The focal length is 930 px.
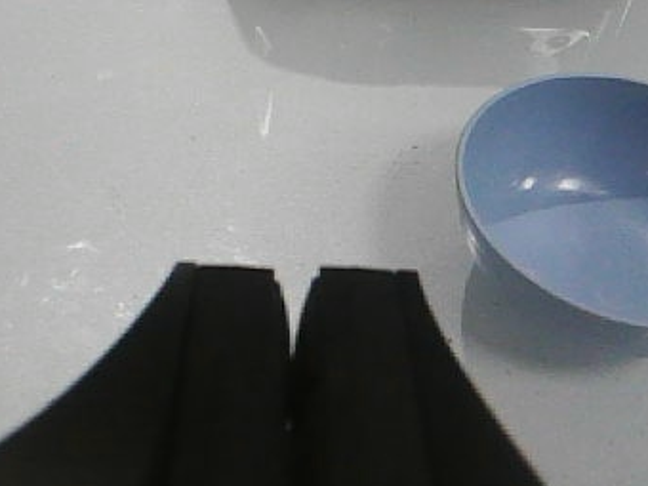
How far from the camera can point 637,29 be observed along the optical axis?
53.2 centimetres

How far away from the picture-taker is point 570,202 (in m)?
0.44

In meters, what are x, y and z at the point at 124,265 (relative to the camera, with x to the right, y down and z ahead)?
(-0.087, 0.010, 0.409)

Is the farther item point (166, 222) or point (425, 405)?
point (166, 222)

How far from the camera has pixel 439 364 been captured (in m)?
0.10

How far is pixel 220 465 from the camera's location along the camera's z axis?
0.08 meters

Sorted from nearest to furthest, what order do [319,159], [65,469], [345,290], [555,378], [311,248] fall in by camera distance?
[65,469] → [345,290] → [555,378] → [311,248] → [319,159]

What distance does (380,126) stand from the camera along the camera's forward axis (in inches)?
18.56

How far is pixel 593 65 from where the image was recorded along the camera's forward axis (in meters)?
0.51

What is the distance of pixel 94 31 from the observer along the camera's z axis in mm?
504

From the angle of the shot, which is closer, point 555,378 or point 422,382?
point 422,382

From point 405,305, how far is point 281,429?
2.7 cm

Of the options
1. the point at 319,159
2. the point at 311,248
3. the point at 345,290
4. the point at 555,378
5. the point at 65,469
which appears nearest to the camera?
the point at 65,469

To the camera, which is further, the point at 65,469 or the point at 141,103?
the point at 141,103

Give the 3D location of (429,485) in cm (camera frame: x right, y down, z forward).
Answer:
(0.9, 1.9, 8.0)

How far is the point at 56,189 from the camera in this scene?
0.43 m

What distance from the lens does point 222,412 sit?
0.09m

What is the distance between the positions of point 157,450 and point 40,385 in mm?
310

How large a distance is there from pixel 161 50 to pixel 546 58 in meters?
0.21

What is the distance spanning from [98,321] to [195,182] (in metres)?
0.08

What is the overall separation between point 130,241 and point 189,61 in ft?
0.41

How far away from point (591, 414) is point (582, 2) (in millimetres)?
269

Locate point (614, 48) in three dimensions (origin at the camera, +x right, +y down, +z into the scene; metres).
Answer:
(0.163, -0.109, 0.520)
